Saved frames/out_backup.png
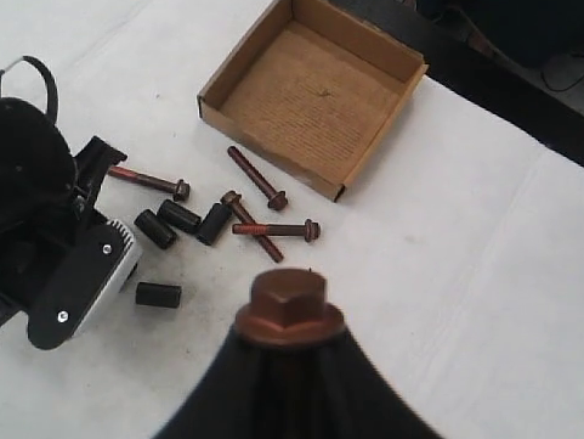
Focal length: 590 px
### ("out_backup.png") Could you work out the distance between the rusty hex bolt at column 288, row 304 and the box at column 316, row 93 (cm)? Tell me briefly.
approx 48.1 cm

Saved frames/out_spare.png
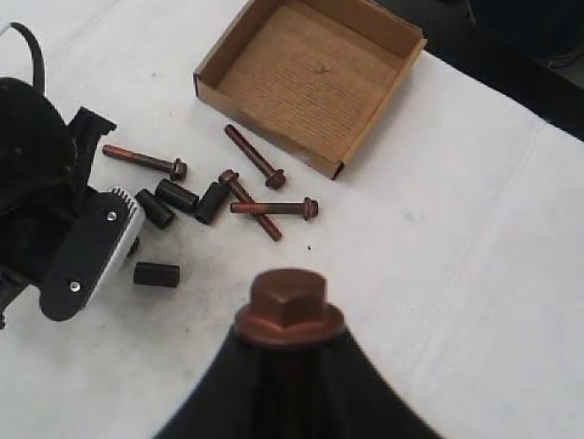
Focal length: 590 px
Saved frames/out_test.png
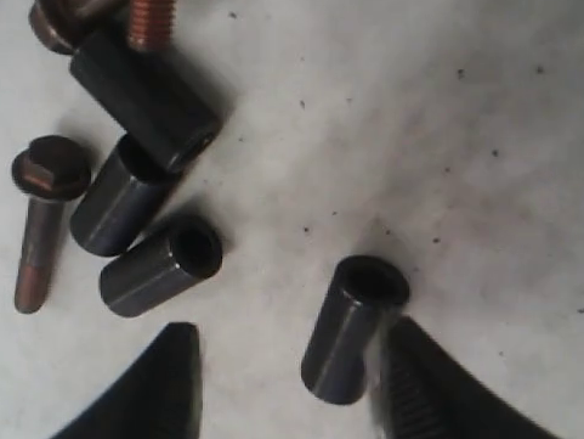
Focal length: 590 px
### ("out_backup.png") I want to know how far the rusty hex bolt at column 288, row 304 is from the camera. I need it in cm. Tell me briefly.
Maybe 10.4 cm.

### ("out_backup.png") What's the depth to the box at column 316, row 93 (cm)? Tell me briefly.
I'd estimate 56.5 cm.

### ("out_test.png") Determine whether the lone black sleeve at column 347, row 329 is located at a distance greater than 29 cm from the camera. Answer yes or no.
No

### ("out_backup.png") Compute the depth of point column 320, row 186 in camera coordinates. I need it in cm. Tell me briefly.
About 51.9 cm.

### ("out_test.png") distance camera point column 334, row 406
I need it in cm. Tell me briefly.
The camera is 17.1 cm from point column 334, row 406.

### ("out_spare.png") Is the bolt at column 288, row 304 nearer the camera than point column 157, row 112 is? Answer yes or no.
Yes

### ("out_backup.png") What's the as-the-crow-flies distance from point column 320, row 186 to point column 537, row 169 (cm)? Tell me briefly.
I'd say 21.1 cm.

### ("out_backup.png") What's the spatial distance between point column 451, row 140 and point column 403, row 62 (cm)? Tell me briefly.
8.7 cm

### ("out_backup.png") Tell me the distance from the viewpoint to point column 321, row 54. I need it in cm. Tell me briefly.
That's 58.0 cm.

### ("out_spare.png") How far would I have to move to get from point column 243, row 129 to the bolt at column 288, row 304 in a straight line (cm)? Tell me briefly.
Looks like 44.1 cm.

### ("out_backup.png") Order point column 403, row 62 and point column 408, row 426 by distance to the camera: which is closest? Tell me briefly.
That would be point column 408, row 426.

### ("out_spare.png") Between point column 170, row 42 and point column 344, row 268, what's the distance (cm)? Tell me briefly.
Around 26.5 cm.

